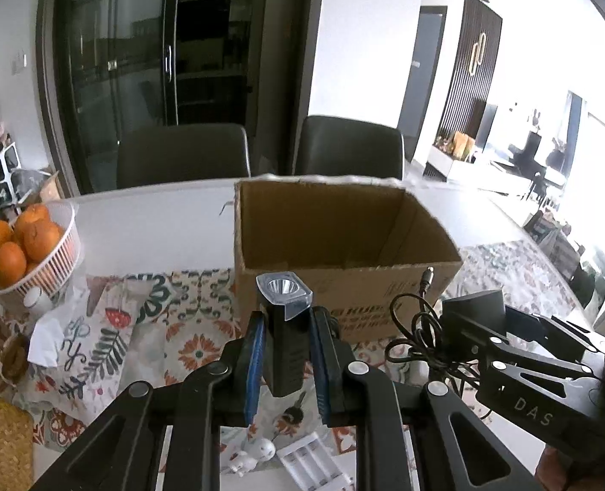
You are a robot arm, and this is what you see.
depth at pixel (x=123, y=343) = 10 inches
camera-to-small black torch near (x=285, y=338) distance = 4 inches
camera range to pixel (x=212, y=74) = 96 inches
